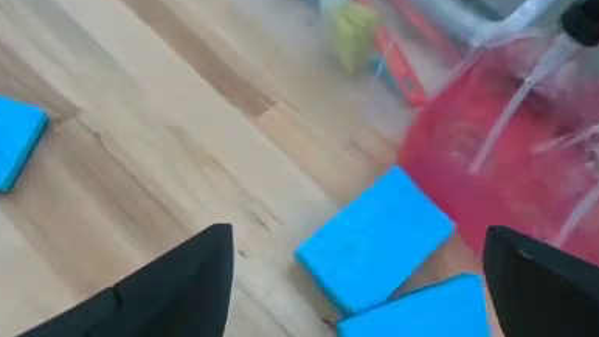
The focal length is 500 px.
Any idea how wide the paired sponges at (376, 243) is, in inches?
2.5 in.
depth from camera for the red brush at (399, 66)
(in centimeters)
38.0 cm.
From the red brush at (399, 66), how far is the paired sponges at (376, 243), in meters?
0.136 m.
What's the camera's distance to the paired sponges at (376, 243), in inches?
13.3 in.
